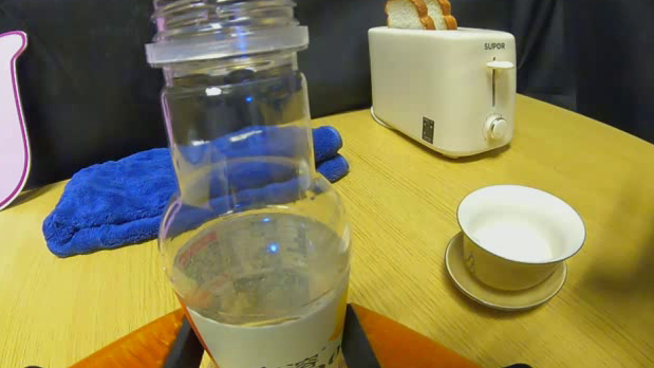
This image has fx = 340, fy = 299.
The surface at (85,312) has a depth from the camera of 18 cm.
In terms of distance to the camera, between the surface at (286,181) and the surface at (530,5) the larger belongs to the surface at (530,5).
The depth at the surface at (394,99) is 44 cm.
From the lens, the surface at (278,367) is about 10 cm away.
